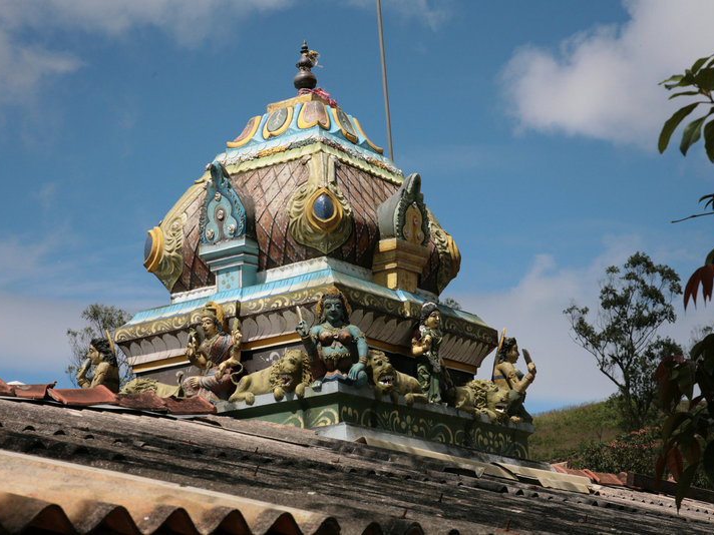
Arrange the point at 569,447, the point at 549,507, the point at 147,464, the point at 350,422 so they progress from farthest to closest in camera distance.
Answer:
the point at 569,447 → the point at 350,422 → the point at 549,507 → the point at 147,464

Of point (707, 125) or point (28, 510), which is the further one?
point (707, 125)

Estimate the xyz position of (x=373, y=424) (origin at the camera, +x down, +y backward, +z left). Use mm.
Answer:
(1596, -11172, -168)

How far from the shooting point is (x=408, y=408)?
11647mm

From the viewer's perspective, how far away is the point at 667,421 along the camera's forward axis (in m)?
4.63

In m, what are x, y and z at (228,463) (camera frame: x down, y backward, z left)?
(1.09, -6.10, 0.72)

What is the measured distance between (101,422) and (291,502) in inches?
120

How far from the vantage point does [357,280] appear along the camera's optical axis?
12305 mm

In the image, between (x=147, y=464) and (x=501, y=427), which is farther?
(x=501, y=427)

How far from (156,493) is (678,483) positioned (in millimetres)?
2161

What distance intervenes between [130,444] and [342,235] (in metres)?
6.85

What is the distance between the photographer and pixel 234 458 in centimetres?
649

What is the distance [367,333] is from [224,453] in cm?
573

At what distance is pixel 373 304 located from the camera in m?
12.2

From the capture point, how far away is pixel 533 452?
40.3 meters

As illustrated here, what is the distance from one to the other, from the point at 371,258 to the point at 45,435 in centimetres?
766

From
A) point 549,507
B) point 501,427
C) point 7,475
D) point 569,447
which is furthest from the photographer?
point 569,447

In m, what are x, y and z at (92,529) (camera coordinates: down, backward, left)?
(0.84, -3.52, 0.85)

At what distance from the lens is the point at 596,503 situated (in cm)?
897

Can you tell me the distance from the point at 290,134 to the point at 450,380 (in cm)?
383

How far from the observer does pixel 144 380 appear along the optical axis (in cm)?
1282

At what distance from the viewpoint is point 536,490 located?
30.7 ft
